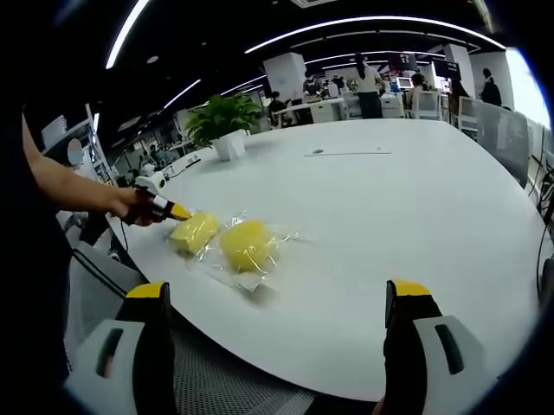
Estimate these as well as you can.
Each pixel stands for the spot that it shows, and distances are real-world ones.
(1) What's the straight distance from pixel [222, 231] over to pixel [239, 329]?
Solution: Around 22.2 centimetres
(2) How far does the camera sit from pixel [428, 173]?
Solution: Around 32.4 centimetres
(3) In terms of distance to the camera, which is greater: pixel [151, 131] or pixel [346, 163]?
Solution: Pixel [151, 131]
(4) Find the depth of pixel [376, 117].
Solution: Around 220.7 centimetres
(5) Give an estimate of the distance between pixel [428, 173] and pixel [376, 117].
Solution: Around 249.5 centimetres
